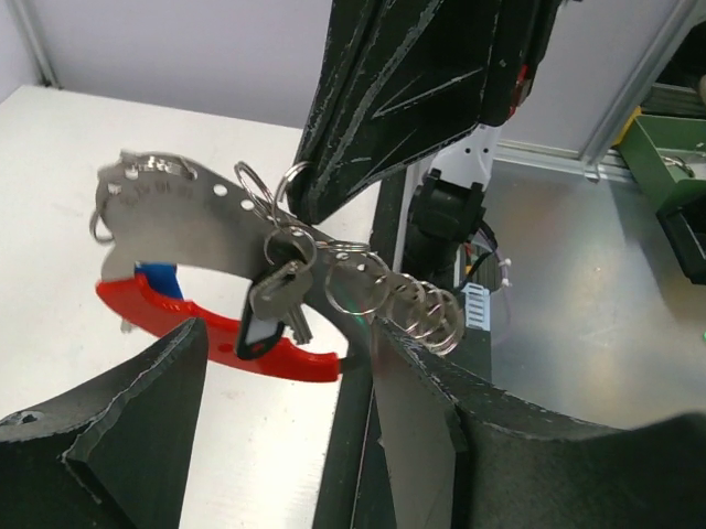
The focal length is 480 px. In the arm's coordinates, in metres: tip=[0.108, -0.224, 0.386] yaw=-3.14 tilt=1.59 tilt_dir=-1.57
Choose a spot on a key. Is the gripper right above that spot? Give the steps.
Key: at (280, 295)
Going straight down, the gripper lands: below the picture
Error right in the picture: about -0.004 m
Error up in the picture: about 0.017 m
Picture right, in the arm's axes = (cos(yaw), sin(yaw)) = (cos(-3.14), sin(-3.14)) = (-1.000, -0.002)
Picture up, in the arm's axes = (-sin(yaw), cos(yaw)) = (0.002, -1.000)
Move = error right * picture right + error up * picture up = -0.004 * (-1.000, -0.002) + 0.017 * (0.002, -1.000) = (0.004, -0.017) m
New position = tip + move = (0.108, -0.224) + (0.004, -0.017) = (0.112, -0.241) m
Distance to move = sqrt(0.004^2 + (-0.017)^2) = 0.017 m
Lined up (within 0.02 m)? 0.017 < 0.02, so yes
